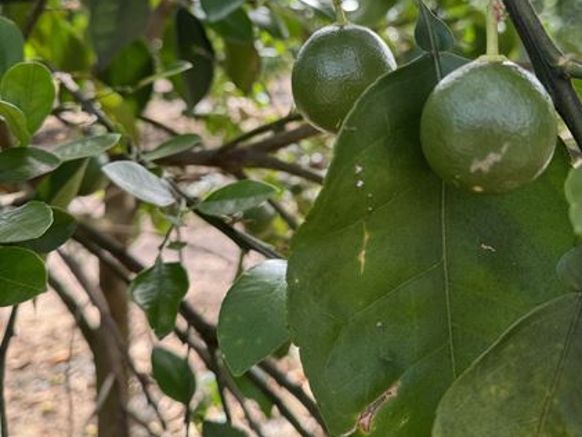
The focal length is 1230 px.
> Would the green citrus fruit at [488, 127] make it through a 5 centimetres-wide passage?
Yes.
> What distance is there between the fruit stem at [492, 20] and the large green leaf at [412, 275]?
It comes to 8.2 centimetres.
